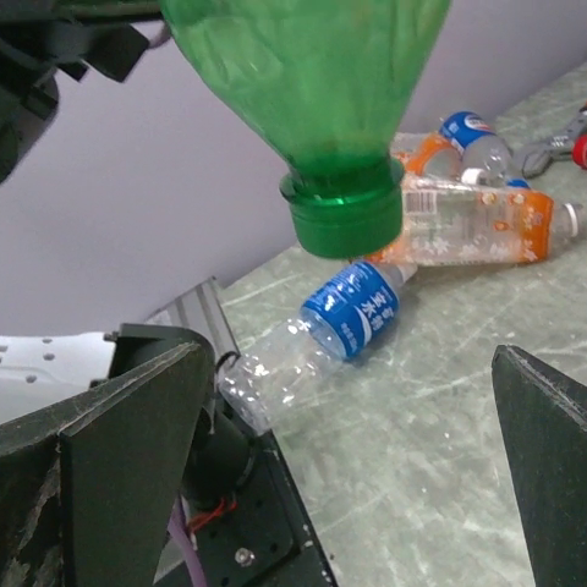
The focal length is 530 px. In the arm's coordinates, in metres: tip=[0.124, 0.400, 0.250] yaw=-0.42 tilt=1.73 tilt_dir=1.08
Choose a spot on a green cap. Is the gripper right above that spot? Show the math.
Green cap: pixel (347, 225)
Where the gripper would land: below the picture
Gap right in the picture ≈ 0.014 m
Gap up in the picture ≈ 0.007 m
Picture right, in the arm's axes = (cos(yaw), sin(yaw)) = (cos(-0.42), sin(-0.42)) = (0.913, -0.408)
Picture up, in the arm's axes = (-sin(yaw), cos(yaw)) = (0.408, 0.913)
Move = gap right × picture right + gap up × picture up = 0.014 × (0.913, -0.408) + 0.007 × (0.408, 0.913) = (0.016, 0.001) m
New position = tip + move = (0.124, 0.400) + (0.016, 0.001) = (0.140, 0.401) m
Distance to move = √(0.016² + 0.001²) = 0.016 m
Lined up (within 0.02 m)? 0.016 < 0.02, so yes
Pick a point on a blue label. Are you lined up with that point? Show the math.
Blue label: pixel (355, 302)
Where the gripper would land: below the picture
Gap right in the picture ≈ -0.081 m
Gap up in the picture ≈ 0.247 m
Picture right, in the arm's axes = (cos(yaw), sin(yaw)) = (cos(-0.42), sin(-0.42)) = (0.913, -0.408)
Picture up, in the arm's axes = (-sin(yaw), cos(yaw)) = (0.408, 0.913)
Move = gap right × picture right + gap up × picture up = -0.081 × (0.913, -0.408) + 0.247 × (0.408, 0.913) = (0.027, 0.259) m
New position = tip + move = (0.124, 0.400) + (0.027, 0.259) = (0.151, 0.659) m
Distance to move = √(0.027² + 0.259²) = 0.260 m
Lined up (within 0.02 m)? 0.260 ≥ 0.02, so no
